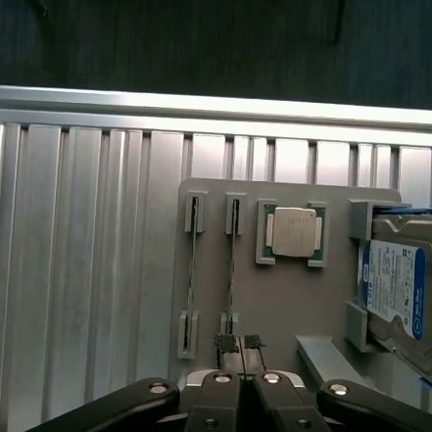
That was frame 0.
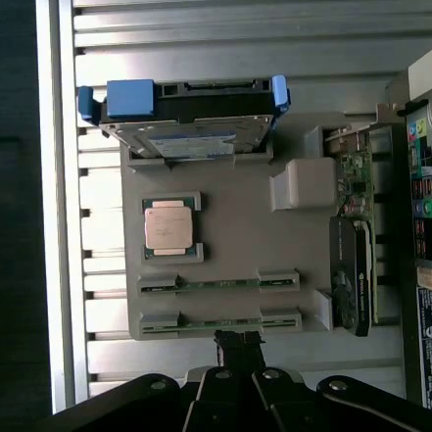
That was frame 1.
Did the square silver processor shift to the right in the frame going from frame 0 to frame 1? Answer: No
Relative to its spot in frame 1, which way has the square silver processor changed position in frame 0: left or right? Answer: Right
